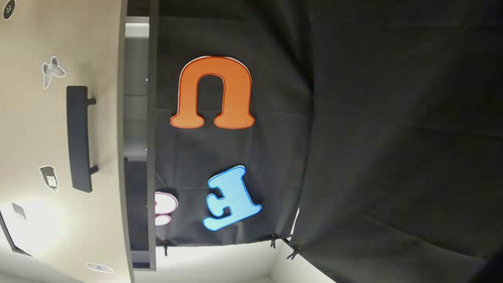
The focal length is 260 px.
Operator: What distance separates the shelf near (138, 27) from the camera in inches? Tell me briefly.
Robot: Looks like 13.3 inches.
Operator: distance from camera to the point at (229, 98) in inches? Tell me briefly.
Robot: The depth is 33.4 inches.
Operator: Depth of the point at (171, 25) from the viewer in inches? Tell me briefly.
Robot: Somewhere near 26.5 inches.
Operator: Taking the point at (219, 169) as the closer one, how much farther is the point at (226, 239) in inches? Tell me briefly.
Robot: Close to 7.0 inches.
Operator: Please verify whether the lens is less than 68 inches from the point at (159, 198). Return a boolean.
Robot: True
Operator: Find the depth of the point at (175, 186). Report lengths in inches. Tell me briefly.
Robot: I'd say 37.9 inches.
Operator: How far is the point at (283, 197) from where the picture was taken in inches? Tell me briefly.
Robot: That's 42.8 inches.
